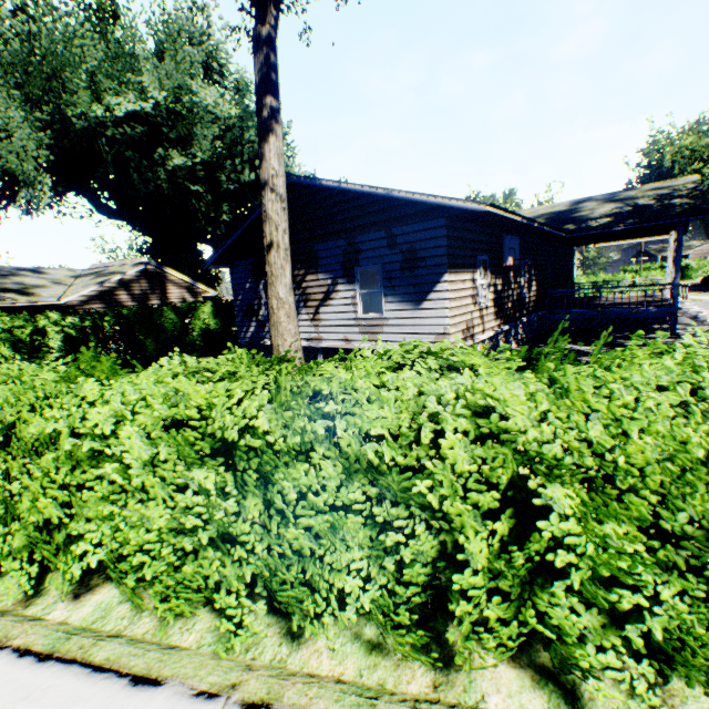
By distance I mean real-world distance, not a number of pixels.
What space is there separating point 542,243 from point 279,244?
46.9ft

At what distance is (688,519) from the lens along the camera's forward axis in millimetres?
2131

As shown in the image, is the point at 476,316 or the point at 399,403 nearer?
the point at 399,403

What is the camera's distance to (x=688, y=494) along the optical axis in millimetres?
1976

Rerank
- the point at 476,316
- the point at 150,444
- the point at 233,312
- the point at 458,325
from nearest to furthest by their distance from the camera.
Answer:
the point at 150,444
the point at 458,325
the point at 476,316
the point at 233,312

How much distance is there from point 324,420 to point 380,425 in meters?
0.39

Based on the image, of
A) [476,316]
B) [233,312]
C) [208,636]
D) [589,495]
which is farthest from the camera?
[233,312]

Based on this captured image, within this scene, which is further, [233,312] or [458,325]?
[233,312]

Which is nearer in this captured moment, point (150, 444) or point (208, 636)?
point (150, 444)

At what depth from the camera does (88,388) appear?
340 centimetres

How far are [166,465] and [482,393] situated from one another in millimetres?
2526

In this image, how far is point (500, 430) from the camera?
6.98ft

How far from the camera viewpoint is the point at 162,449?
2.84 m

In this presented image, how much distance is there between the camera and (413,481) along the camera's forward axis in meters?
2.32

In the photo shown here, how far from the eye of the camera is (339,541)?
2504 mm

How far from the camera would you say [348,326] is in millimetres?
11859

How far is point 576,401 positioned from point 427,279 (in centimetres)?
810

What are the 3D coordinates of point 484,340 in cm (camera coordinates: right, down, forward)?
(440, -47, 1198)

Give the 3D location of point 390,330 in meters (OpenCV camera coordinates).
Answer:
(1.10, -0.73, 10.83)

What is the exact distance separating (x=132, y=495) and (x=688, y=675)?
13.8 feet

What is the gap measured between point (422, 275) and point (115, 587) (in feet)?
28.9

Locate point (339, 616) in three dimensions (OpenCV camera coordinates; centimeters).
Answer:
(-10, 183, 247)

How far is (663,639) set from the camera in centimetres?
206
